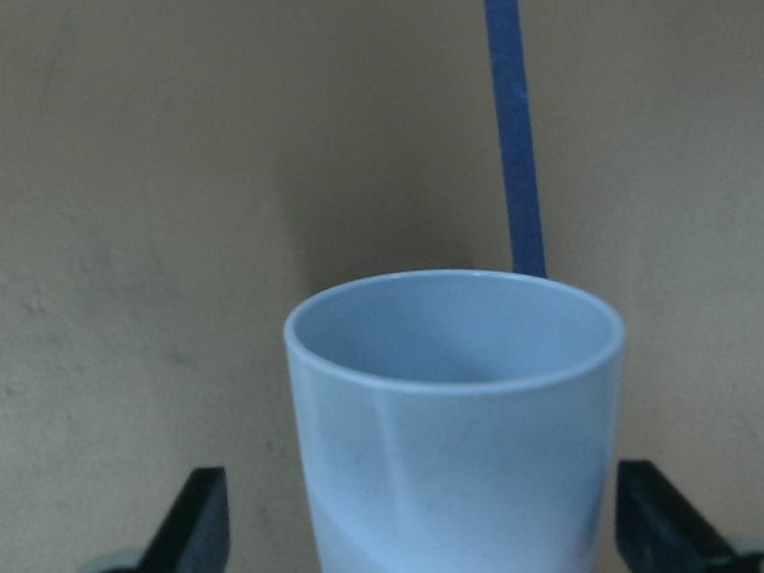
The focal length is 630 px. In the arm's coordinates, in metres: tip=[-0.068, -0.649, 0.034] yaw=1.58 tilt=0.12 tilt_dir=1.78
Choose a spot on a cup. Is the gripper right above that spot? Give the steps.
Cup: at (456, 389)
Spot straight below the gripper: (417, 476)
Gap right in the image ≈ 0.000 m
Gap up in the image ≈ 0.035 m
Image right, in the arm's axes = (cos(yaw), sin(yaw)) = (cos(1.58), sin(1.58)) = (-0.009, 1.000)
Image up, in the arm's axes = (-sin(yaw), cos(yaw)) = (-1.000, -0.009)
Move = gap right × image right + gap up × image up = 0.000 × (-0.009, 1.000) + 0.035 × (-1.000, -0.009) = (-0.035, 0.000) m
New position = tip + move = (-0.068, -0.649) + (-0.035, 0.000) = (-0.103, -0.649) m
Distance to move = √((-0.035)² + 0.000²) = 0.035 m
Lined up (within 0.02 m)? 0.035 ≥ 0.02, so no
